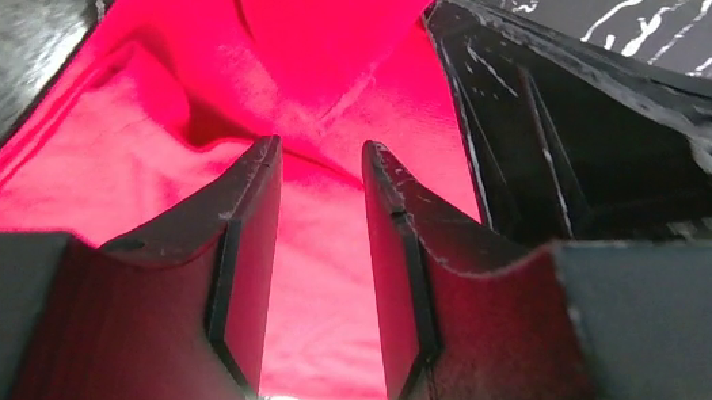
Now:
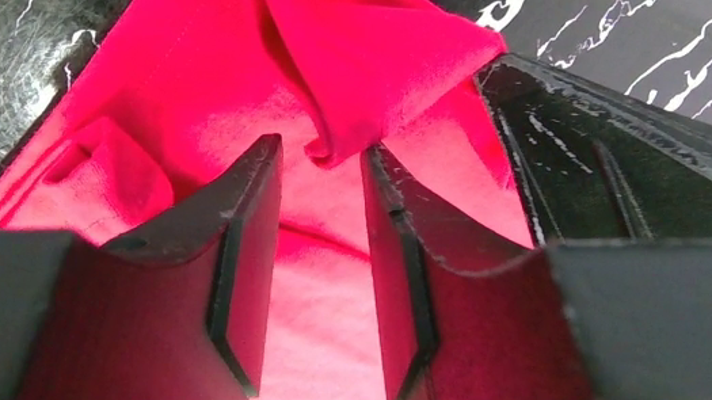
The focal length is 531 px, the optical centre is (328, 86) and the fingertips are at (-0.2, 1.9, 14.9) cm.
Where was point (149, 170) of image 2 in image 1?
[170, 86]
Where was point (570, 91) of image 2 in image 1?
[499, 22]
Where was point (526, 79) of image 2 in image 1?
[464, 13]
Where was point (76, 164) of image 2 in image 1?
[113, 76]
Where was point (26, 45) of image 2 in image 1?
out of view
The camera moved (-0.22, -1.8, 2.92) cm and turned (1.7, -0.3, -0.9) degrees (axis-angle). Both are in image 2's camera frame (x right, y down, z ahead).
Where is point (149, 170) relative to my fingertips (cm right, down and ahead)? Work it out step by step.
Match in image 1: (170, 86)
Lens distortion: small
Without the rotation = (170, 86) rotated by (-1.7, 0.3, 0.9) degrees = (173, 99)
Parallax in y = 99 - 170 = -71 px
Pixels from centre = 99 - 86 = 13 px
Depth = (focal length * move down - pixels from centre * move ahead) / parallax = (531 * (-1.8) - 13 * 2.92) / (-71) = (-955.8 - 37.96) / (-71) = -993.76 / (-71) = 14.0 cm
Right of the camera = (x - centre x) * depth / focal length = (149 - 328) * 14.0 / 531 = -4.7 cm
Down from the camera = (y - centre y) * depth / focal length = (170 - 86) * 14.0 / 531 = 2.2 cm
From the fingertips = (right, down, depth) - fingertips = (-4.7, 2.2, 14.0) - (-0.2, 1.9, 14.9) = (-4.5, 0.3, -0.9) cm
Would closing now pinch that exact spot? maybe
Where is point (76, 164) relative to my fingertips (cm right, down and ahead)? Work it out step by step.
Match in image 1: (113, 76)
Lens distortion: small
Without the rotation = (113, 76) rotated by (-1.7, 0.3, 0.9) degrees = (116, 88)
Parallax in y = 88 - 164 = -76 px
Pixels from centre = 88 - 86 = 2 px
Depth = (focal length * move down - pixels from centre * move ahead) / parallax = (531 * (-1.8) - 2 * 2.92) / (-76) = (-955.8 - 5.84) / (-76) = -961.64 / (-76) = 12.7 cm
Right of the camera = (x - centre x) * depth / focal length = (76 - 328) * 12.7 / 531 = -6.0 cm
Down from the camera = (y - centre y) * depth / focal length = (164 - 86) * 12.7 / 531 = 1.9 cm
From the fingertips = (right, down, depth) - fingertips = (-6.0, 1.9, 12.7) - (-0.2, 1.9, 14.9) = (-5.8, 0.0, -2.2) cm
Would closing now pinch that exact spot? no
